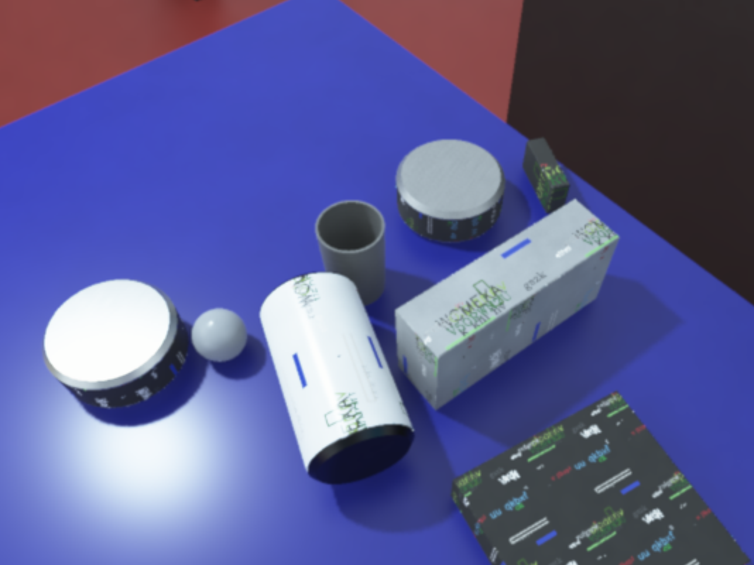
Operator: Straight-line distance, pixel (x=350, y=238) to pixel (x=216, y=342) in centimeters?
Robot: Approx. 12.1 cm.
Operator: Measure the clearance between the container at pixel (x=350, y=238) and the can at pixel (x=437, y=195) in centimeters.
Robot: Approx. 4.2 cm.
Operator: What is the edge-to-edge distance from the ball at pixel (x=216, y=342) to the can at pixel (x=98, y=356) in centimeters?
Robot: Approx. 0.7 cm.
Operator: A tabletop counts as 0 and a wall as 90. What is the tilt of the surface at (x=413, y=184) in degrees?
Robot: Approx. 1 deg.
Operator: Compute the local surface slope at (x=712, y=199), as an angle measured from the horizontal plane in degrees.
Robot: Approx. 90 deg.
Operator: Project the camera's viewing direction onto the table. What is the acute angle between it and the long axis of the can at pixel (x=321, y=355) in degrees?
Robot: Approx. 15 deg.
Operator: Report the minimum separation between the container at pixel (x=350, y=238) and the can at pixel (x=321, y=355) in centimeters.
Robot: Approx. 0.5 cm.
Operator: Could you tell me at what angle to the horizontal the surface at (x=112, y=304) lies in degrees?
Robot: Approx. 0 deg.
